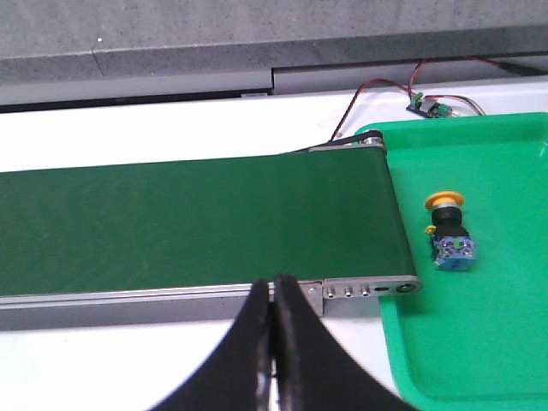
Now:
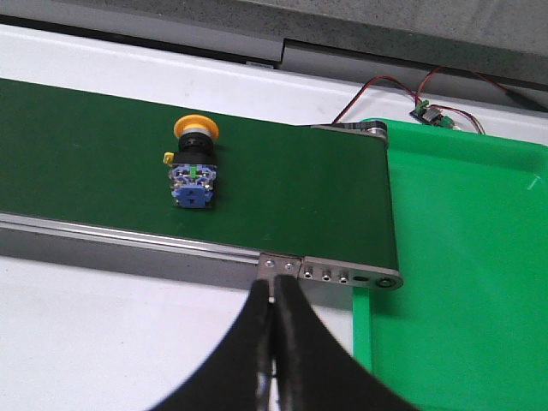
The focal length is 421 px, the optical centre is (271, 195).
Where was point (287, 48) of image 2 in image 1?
[276, 75]
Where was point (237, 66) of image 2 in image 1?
[233, 101]
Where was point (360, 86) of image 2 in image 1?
[353, 92]
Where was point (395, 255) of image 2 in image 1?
[410, 259]
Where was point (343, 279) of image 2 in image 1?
[365, 293]
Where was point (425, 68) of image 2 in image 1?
[413, 61]
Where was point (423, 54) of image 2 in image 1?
[406, 51]
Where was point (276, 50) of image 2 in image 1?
[266, 78]
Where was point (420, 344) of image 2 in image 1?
[455, 338]
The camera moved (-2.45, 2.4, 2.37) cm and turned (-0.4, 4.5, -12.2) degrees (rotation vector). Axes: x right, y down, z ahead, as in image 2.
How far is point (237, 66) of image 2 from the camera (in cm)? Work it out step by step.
Match in image 1: (233, 101)
Lens distortion: small
With the camera's turn undone = (233, 101) rotated by (0.4, -4.5, 12.2) degrees = (221, 88)
Parallax in y = 88 - 66 = 22 px
Pixels from centre = 88 - 195 = -107 px
Depth = (focal length * move down - pixels from centre * move ahead) / parallax = (421 * 2.4 - (-107) * 2.37) / 22 = (1010.4 - (-253.59)) / 22 = 1263.99 / 22 = 57.5 cm
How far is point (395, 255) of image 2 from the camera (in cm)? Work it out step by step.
Match in image 1: (410, 259)
Lens distortion: small
With the camera's turn undone = (410, 259) rotated by (0.4, -4.5, 12.2) degrees = (358, 279)
Parallax in x = 358 - 395 = -37 px
Pixels from centre = 358 - 271 = 87 px
Depth = (focal length * move right - pixels from centre * move ahead) / parallax = (421 * (-2.45) - 87 * 2.37) / (-37) = (-1031.45 - 206.19) / (-37) = -1237.64 / (-37) = 33.4 cm
